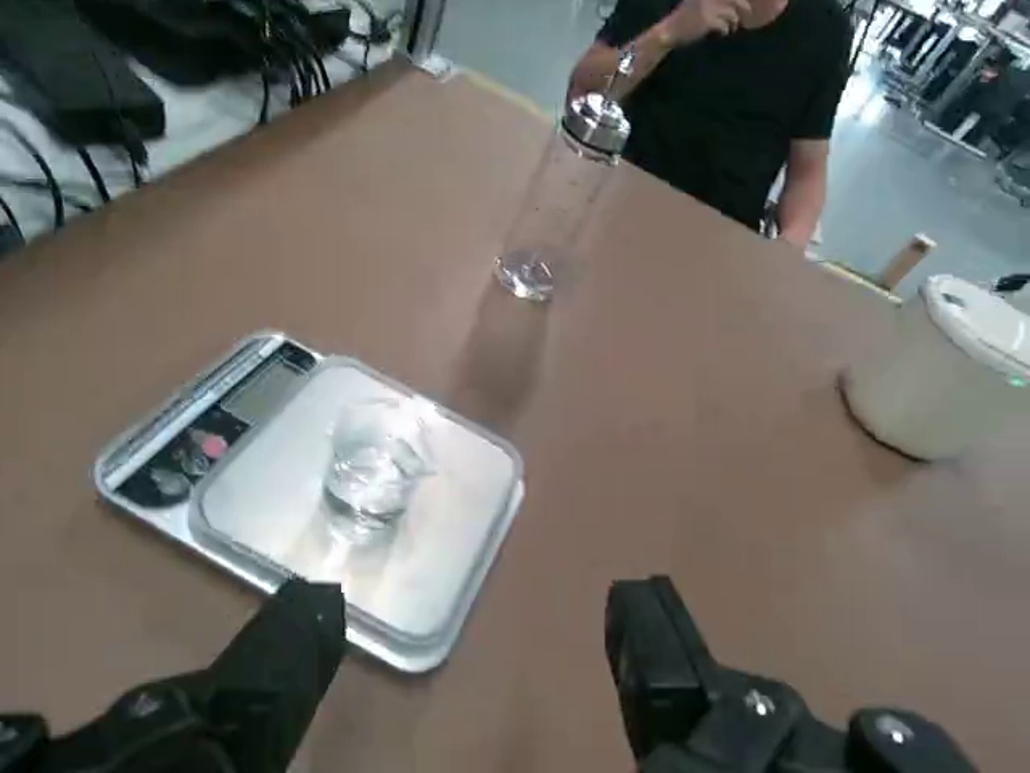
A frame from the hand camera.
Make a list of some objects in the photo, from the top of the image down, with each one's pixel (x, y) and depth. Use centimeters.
1. clear glass bottle: [570, 176]; 49.1 cm
2. white kettle: [951, 369]; 55.0 cm
3. clear glass cup: [380, 450]; 36.3 cm
4. silver digital scale: [230, 467]; 32.8 cm

